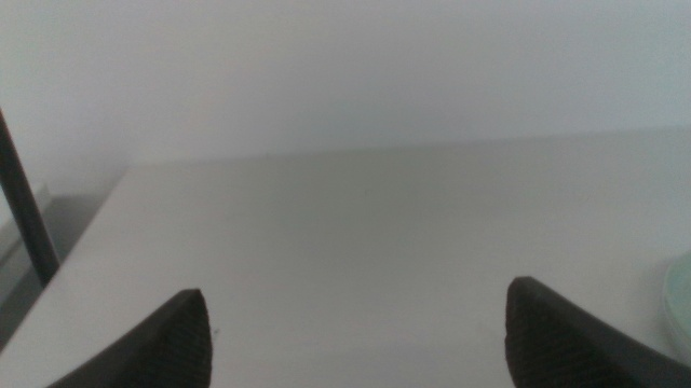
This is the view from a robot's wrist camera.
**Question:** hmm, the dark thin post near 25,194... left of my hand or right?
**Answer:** Left

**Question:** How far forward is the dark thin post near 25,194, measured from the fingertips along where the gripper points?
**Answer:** 28.2 cm

